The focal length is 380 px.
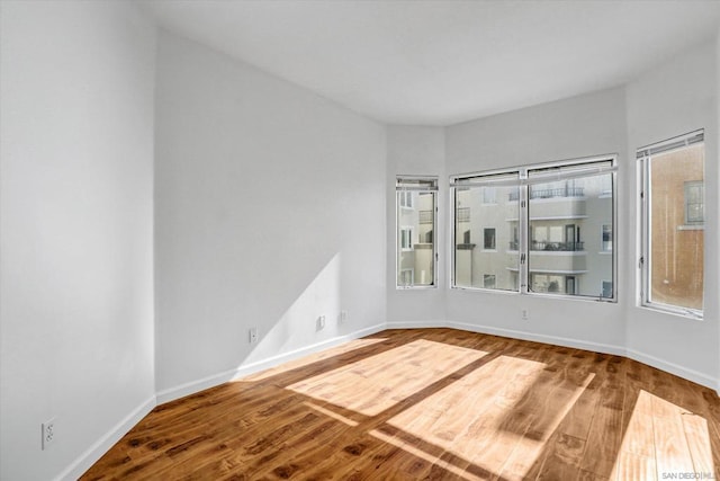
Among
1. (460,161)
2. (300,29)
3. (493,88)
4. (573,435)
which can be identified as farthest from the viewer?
(460,161)

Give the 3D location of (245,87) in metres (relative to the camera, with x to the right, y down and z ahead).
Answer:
(-1.06, -1.42, 3.51)

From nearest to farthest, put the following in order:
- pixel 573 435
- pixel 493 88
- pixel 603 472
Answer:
1. pixel 603 472
2. pixel 573 435
3. pixel 493 88

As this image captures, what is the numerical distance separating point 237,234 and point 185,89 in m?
1.26

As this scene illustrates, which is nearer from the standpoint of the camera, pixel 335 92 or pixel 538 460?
pixel 538 460

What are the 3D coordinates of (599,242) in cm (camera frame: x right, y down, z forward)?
(275, 3, 434)

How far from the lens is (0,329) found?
5.09ft

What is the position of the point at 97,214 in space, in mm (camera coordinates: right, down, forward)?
(-1531, -151, 2199)

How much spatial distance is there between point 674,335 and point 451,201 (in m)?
2.91

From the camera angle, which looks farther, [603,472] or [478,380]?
[478,380]

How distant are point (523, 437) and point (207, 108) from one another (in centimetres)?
342

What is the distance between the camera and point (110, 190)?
2.32m

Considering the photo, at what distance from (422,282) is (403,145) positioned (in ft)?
6.53

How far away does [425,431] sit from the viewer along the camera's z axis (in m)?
2.48

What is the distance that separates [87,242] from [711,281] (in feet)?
15.2

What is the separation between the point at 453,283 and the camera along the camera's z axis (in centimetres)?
549

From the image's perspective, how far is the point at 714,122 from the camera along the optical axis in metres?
3.16

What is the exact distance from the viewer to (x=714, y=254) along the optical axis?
10.4 ft

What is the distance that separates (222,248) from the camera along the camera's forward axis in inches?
130

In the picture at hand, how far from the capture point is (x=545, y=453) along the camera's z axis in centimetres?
222

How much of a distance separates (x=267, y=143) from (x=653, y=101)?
3.84 metres

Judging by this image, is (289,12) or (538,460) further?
(289,12)

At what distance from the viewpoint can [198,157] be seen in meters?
3.13
